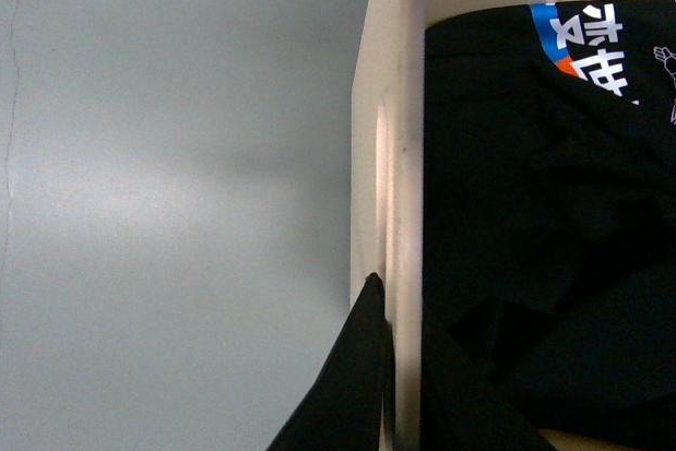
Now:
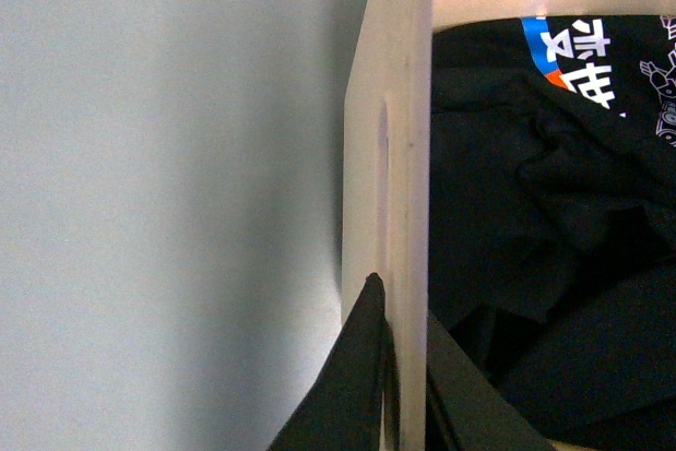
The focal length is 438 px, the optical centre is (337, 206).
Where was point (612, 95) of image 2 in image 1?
[624, 82]
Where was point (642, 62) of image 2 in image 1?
[656, 48]
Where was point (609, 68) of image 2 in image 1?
[622, 54]
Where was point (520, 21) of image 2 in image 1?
[528, 7]
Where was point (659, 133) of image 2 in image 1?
[673, 121]
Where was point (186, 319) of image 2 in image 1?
[178, 314]
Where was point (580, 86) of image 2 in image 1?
[591, 74]
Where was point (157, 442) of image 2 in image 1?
[152, 437]
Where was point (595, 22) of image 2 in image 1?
[607, 7]
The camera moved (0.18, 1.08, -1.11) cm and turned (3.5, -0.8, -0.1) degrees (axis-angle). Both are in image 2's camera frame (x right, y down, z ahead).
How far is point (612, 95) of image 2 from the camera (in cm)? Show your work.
Match in image 1: (624, 82)
Lens distortion: small
Without the rotation = (624, 82) rotated by (-3.5, 0.8, 0.1) degrees = (629, 110)
Disparity in x = 629 - 612 = 17 px
Pixels from centre = 629 - 337 = 292 px
Depth = (focal length · move right - pixels from centre · move ahead) / disparity = (438 · 0.18 - 292 · (-1.11)) / 17 = (78.84 - (-324.12)) / 17 = 402.96 / 17 = 23.7 cm
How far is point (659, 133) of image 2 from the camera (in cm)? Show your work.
Match in image 1: (673, 121)
Lens distortion: small
Without the rotation = (673, 121) rotated by (-3.5, 0.8, 0.1) degrees = (680, 148)
Disparity in x = 680 - 659 = 21 px
Pixels from centre = 680 - 337 = 343 px
Depth = (focal length · move right - pixels from centre · move ahead) / disparity = (438 · 0.18 - 343 · (-1.11)) / 21 = (78.84 - (-380.73)) / 21 = 459.57 / 21 = 21.9 cm
